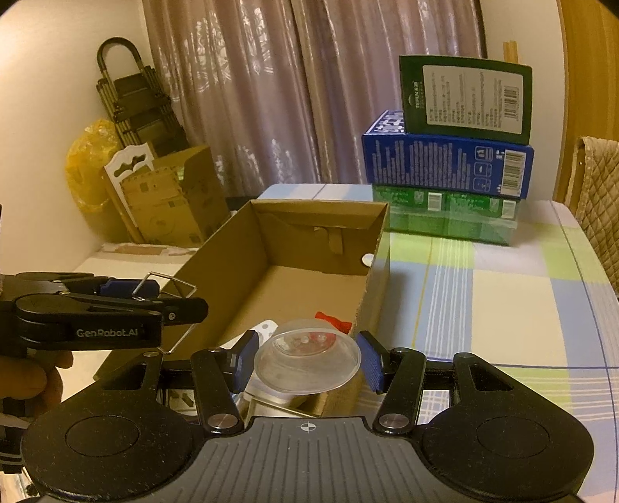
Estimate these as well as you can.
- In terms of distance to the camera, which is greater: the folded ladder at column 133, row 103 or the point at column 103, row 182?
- The farther one is the folded ladder at column 133, row 103.
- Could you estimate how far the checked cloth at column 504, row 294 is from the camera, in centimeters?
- 36.2 cm, roughly.
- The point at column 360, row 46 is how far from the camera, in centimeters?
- It's about 115.3 cm away.
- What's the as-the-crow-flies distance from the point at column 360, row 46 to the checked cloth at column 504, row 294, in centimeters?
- About 132.7 cm.
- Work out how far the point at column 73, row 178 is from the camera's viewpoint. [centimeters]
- About 112.0 cm.
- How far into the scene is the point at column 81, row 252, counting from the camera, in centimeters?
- It's about 128.8 cm away.
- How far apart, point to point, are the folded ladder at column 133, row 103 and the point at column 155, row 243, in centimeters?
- It comes to 95.7 cm.
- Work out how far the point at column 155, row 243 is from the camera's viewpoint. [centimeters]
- About 130.1 cm from the camera.
